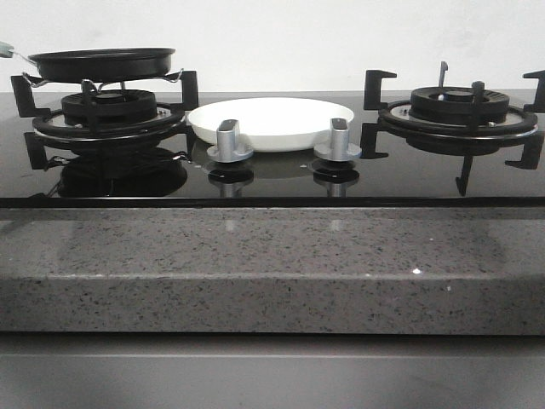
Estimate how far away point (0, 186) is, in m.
0.875
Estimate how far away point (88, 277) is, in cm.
23.5
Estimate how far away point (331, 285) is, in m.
0.233
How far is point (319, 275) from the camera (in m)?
0.233
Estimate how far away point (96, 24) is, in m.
0.753
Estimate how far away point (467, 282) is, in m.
0.231
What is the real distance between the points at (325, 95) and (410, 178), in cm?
24.3
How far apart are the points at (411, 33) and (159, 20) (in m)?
0.451
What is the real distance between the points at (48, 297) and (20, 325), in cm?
2.9
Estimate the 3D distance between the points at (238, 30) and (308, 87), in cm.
16.2
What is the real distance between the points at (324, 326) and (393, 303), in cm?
4.2
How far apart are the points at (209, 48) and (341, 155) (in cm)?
51.2
